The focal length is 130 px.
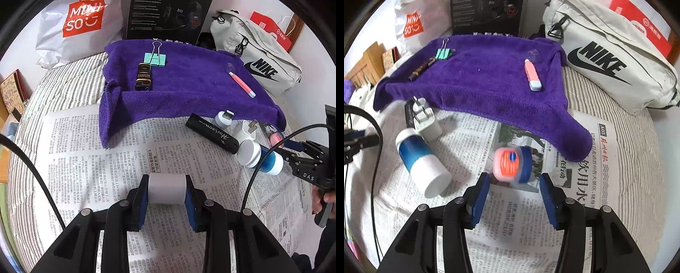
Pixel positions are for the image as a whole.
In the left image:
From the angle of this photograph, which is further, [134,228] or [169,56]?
[169,56]

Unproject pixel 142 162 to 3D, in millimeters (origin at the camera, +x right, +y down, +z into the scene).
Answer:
(-25, 18, 133)

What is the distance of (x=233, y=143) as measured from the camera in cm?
15.5

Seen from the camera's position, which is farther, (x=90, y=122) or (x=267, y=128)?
(x=267, y=128)

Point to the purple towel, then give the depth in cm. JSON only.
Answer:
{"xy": [188, 83], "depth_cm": 20.5}

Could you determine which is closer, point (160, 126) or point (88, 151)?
point (88, 151)

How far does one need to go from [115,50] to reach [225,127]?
9.19 inches

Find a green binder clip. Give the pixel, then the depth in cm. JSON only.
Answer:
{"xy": [156, 59], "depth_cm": 20.8}

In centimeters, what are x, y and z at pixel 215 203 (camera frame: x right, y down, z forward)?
(3.4, 3.9, 7.7)

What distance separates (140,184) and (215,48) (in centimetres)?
47.6

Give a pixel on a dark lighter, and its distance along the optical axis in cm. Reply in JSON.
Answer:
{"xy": [144, 76], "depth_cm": 17.7}

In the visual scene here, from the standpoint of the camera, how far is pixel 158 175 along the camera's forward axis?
0.108 meters

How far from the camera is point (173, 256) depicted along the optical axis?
0.090 metres

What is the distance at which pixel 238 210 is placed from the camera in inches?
4.81

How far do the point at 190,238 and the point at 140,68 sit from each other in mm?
249

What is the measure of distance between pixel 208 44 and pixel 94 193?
51.1 cm

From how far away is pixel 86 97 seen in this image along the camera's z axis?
160 mm

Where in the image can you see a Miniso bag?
[80,23]

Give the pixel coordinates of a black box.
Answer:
(163,18)

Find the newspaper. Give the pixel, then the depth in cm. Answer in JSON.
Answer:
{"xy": [105, 151], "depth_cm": 12.9}

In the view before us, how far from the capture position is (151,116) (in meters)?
0.158

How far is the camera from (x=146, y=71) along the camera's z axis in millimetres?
185

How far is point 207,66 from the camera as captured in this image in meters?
0.259
